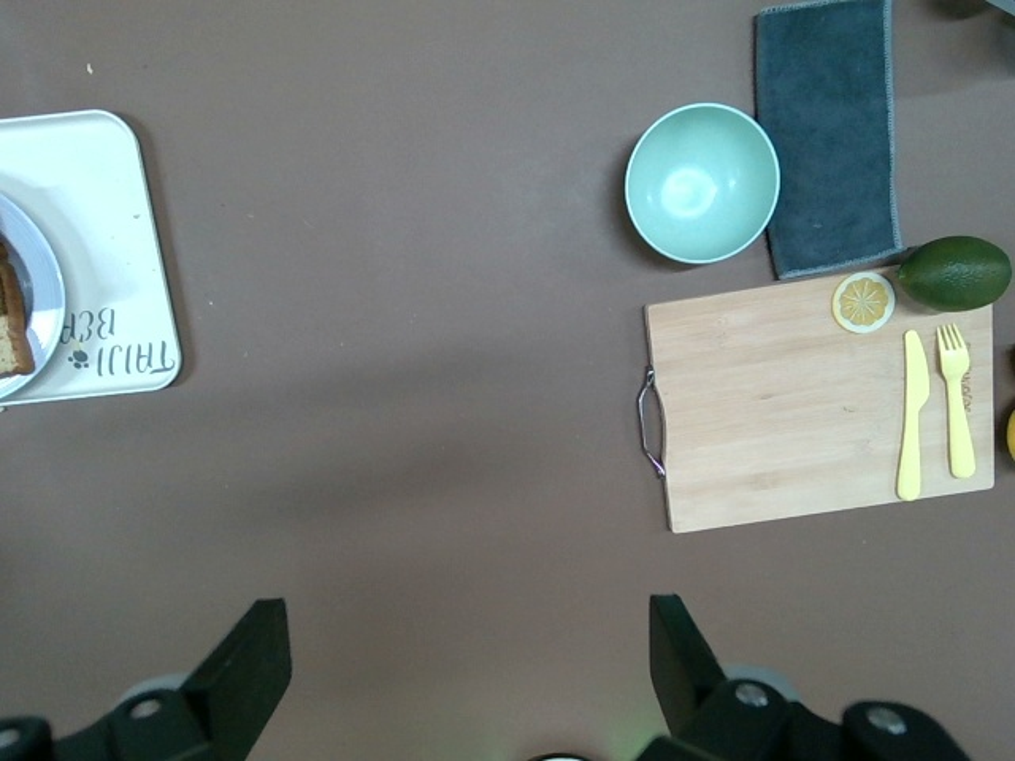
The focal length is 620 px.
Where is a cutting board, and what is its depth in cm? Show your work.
Position in the image: (781, 403)
Opposite edges: (811, 279), (843, 508)
Span in pixels = sqrt((843 - 811)^2 + (508 - 279)^2) = 231 px
Actual span ≈ 23.6 cm
Distance from the camera = focal length * actual span / span in pixels = 620 * 23.6 / 231 = 63.3 cm
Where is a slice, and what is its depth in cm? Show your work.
Position in the image: (865, 297)
Opposite edges: (833, 302), (895, 302)
Span in pixels = 895 - 833 = 62 px
Actual span ≈ 5.9 cm
Distance from the camera = focal length * actual span / span in pixels = 620 * 5.9 / 62 = 59.0 cm
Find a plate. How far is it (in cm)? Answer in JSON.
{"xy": [29, 252], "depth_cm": 58.3}
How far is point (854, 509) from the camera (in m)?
0.627
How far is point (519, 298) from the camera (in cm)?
59.7
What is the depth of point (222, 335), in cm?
60.7
